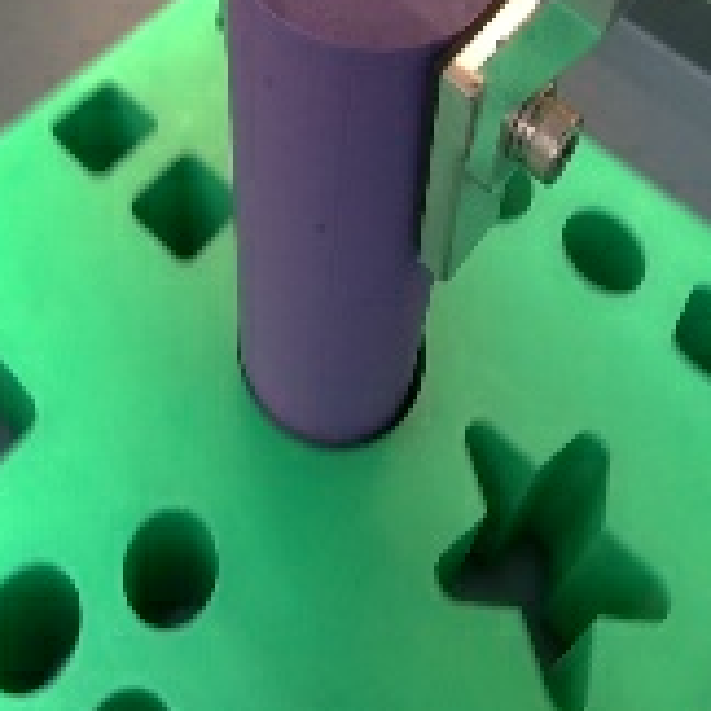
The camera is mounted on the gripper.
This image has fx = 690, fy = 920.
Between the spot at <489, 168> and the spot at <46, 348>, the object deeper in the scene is the spot at <46, 348>.
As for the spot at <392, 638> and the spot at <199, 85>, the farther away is the spot at <199, 85>.
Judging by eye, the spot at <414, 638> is 0.159 m from the camera.
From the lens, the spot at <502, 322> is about 0.201 m away.
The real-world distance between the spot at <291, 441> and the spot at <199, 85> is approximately 0.109 m.
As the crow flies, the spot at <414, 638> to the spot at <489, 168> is 0.085 m.
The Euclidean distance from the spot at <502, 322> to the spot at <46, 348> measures 0.127 m.
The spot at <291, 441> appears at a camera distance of 0.176 m.
